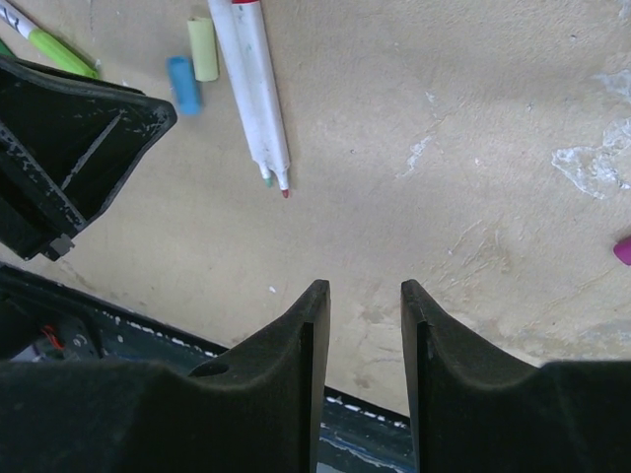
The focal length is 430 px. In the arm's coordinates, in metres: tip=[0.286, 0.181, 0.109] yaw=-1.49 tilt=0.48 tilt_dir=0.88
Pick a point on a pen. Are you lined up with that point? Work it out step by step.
Pen: at (43, 41)
Where the gripper would land: (431, 178)
Error right in the picture ≈ -0.238 m
Error up in the picture ≈ 0.061 m
Picture right, in the arm's axes = (cos(yaw), sin(yaw)) = (cos(-1.49), sin(-1.49)) = (0.081, -0.997)
Picture up, in the arm's axes = (-sin(yaw), cos(yaw)) = (0.997, 0.081)
Move = error right × picture right + error up × picture up = -0.238 × (0.081, -0.997) + 0.061 × (0.997, 0.081) = (0.042, 0.242) m
New position = tip + move = (0.286, 0.181) + (0.042, 0.242) = (0.328, 0.423) m
Length of the move = √(0.042² + 0.242²) = 0.246 m
Lined up (within 0.02 m)? 0.246 ≥ 0.02, so no
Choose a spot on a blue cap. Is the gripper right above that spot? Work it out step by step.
Blue cap: at (179, 69)
Where the gripper would land: (431, 178)
Error right in the picture ≈ -0.145 m
Error up in the picture ≈ 0.049 m
Picture right, in the arm's axes = (cos(yaw), sin(yaw)) = (cos(-1.49), sin(-1.49)) = (0.081, -0.997)
Picture up, in the arm's axes = (-sin(yaw), cos(yaw)) = (0.997, 0.081)
Move = error right × picture right + error up × picture up = -0.145 × (0.081, -0.997) + 0.049 × (0.997, 0.081) = (0.037, 0.149) m
New position = tip + move = (0.286, 0.181) + (0.037, 0.149) = (0.323, 0.330) m
Length of the move = √(0.037² + 0.149²) = 0.154 m
Lined up (within 0.02 m)? 0.154 ≥ 0.02, so no
